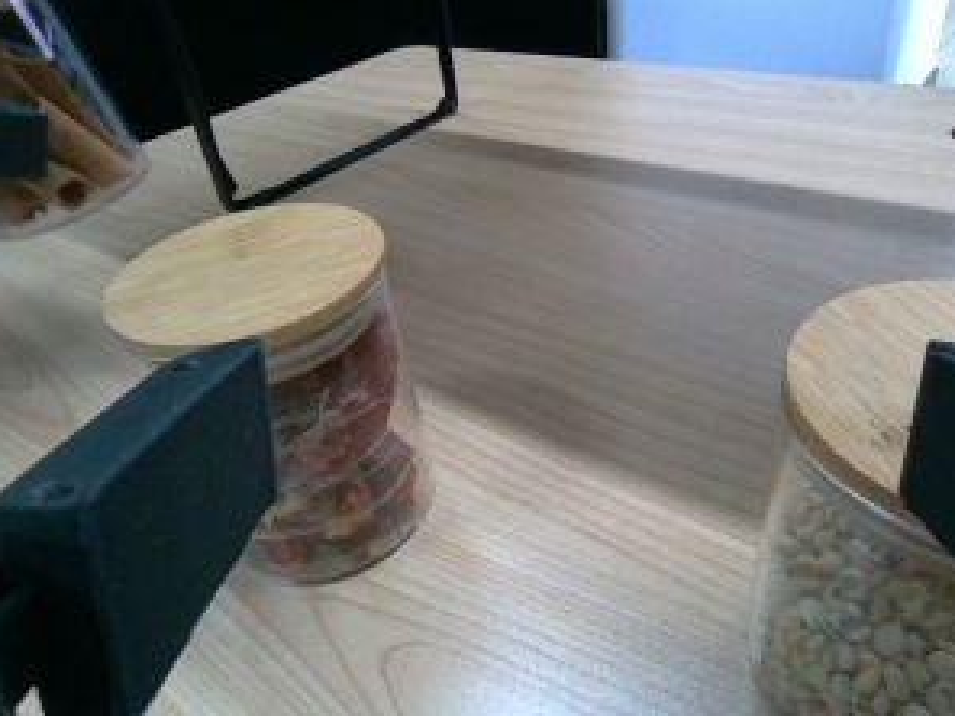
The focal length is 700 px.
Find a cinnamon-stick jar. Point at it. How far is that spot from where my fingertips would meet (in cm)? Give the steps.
Where the fingertips would meet: at (579, 369), depth: about 11.2 cm
Cinnamon-stick jar: at (272, 272), depth: about 16.6 cm
Forward = object depth - fingertip depth = 16.6 - 11.2 = 5.4 cm
Right of the fingertips: about -6.8 cm
Down from the fingertips: about -2.0 cm
Total distance = sqrt(forward^2 + right^2 + down^2) = sqrt(5.4^2 + (-6.8)^2 + (-2.0)^2) = 8.9 cm
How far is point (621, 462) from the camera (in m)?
0.220
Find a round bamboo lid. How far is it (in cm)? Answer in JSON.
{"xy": [856, 353], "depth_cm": 12.3}
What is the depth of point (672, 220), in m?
0.350
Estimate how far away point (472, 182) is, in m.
0.417
